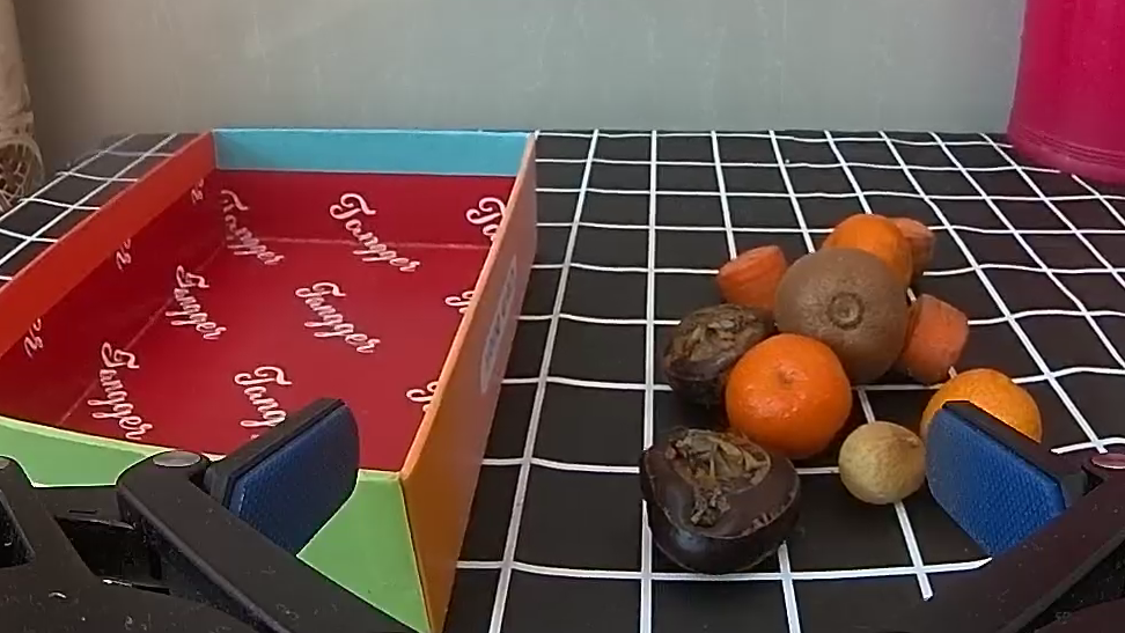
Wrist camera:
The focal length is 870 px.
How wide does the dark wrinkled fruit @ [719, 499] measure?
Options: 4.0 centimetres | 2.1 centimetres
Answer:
4.0 centimetres
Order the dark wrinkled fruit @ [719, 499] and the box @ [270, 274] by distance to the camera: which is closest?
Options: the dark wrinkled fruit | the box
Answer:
the dark wrinkled fruit
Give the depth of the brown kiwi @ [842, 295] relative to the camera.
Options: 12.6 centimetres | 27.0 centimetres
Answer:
27.0 centimetres
